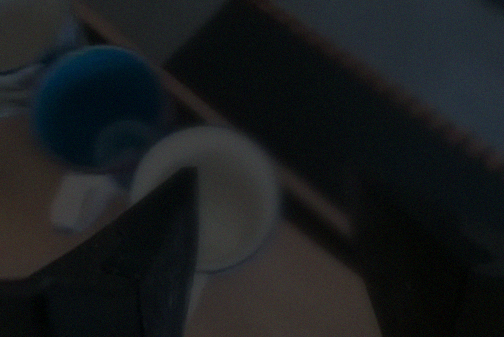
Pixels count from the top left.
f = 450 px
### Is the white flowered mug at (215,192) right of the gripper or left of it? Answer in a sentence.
Horizontally, the white flowered mug at (215,192) is offset from the gripper to the left.

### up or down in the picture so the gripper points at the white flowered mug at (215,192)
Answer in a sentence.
To be aimed dead at the white flowered mug at (215,192), I should move in my camera view down.

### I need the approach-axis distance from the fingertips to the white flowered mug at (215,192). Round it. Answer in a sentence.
The gripper's remaining advance to be level with the white flowered mug at (215,192) is 12 cm.

